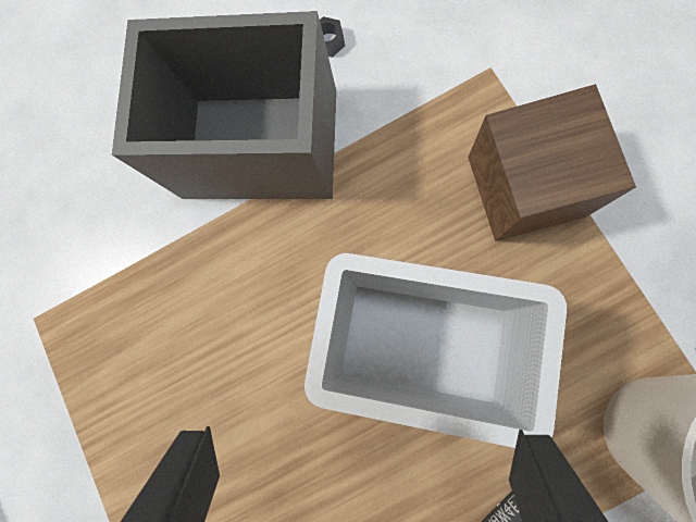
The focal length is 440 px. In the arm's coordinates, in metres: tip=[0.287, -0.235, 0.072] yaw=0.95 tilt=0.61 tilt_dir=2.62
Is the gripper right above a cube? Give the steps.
Cube: at (548, 162)
Where the gripper would land, going straight down: (375, 402)
Gap right in the image ≈ 0.079 m
Gap up in the image ≈ 0.104 m
Image right, in the arm's axes = (cos(yaw), sin(yaw)) = (cos(0.95), sin(0.95)) = (0.582, 0.813)
Image up, in the arm's axes = (-sin(yaw), cos(yaw)) = (-0.813, 0.582)
Move = gap right * image right + gap up * image up = 0.079 * (0.582, 0.813) + 0.104 * (-0.813, 0.582) = (-0.039, 0.125) m
Goal = tip + move = (0.287, -0.235) + (-0.039, 0.125) = (0.248, -0.110) m
Distance to move = sqrt((-0.039)^2 + 0.125^2) = 0.131 m
Lined up (within 0.02 m)? 0.131 >= 0.02, so no
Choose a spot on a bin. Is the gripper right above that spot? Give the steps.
Bin: at (437, 349)
Where the gripper would land, going straight down: (375, 402)
Gap right in the image ≈ 0.032 m
Gap up in the image ≈ 0.018 m
Image right, in the arm's axes = (cos(yaw), sin(yaw)) = (cos(0.95), sin(0.95)) = (0.582, 0.813)
Image up, in the arm's axes = (-sin(yaw), cos(yaw)) = (-0.813, 0.582)
Move = gap right * image right + gap up * image up = 0.032 * (0.582, 0.813) + 0.018 * (-0.813, 0.582) = (0.004, 0.036) m
Goal = tip + move = (0.287, -0.235) + (0.004, 0.036) = (0.291, -0.199) m
Distance to move = sqrt(0.004^2 + 0.036^2) = 0.036 m
Lined up (within 0.02 m)? 0.036 >= 0.02, so no
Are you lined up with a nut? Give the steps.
Nut: at (335, 29)
Where the gripper would land, going straight down: (375, 402)
Gap right in the image ≈ -0.026 m
Gap up in the image ≈ 0.214 m
Image right, in the arm's axes = (cos(yaw), sin(yaw)) = (cos(0.95), sin(0.95)) = (0.582, 0.813)
Image up, in the arm's axes = (-sin(yaw), cos(yaw)) = (-0.813, 0.582)
Move = gap right * image right + gap up * image up = -0.026 * (0.582, 0.813) + 0.214 * (-0.813, 0.582) = (-0.189, 0.103) m
Goal = tip + move = (0.287, -0.235) + (-0.189, 0.103) = (0.098, -0.132) m
Distance to move = sqrt((-0.189)^2 + 0.103^2) = 0.215 m
Lined up (within 0.02 m)? 0.215 >= 0.02, so no
